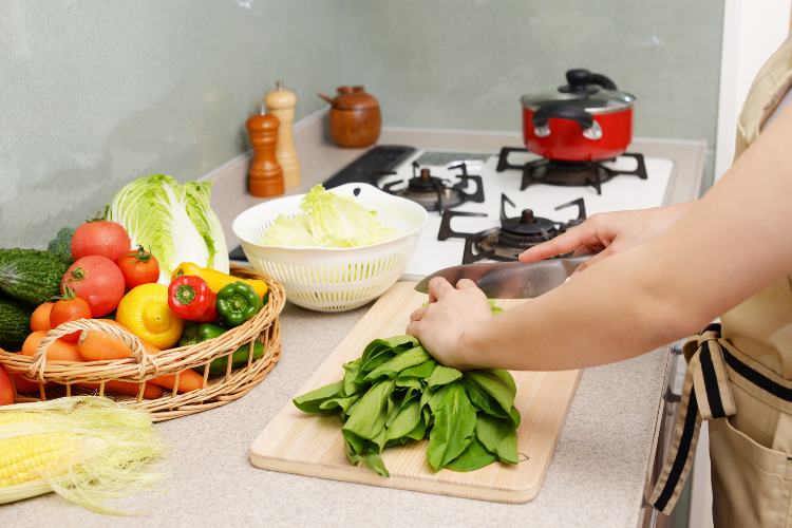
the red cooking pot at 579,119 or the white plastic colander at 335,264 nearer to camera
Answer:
The white plastic colander sits closer.
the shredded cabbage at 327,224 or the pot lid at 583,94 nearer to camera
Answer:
The shredded cabbage sits closer.
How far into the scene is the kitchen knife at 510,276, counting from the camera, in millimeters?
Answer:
Maybe 1276 mm.
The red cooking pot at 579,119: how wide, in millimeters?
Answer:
About 179 mm across.
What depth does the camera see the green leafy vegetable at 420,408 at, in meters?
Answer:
Maybe 1.130 m.
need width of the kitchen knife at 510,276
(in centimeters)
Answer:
Around 3.8 cm across.
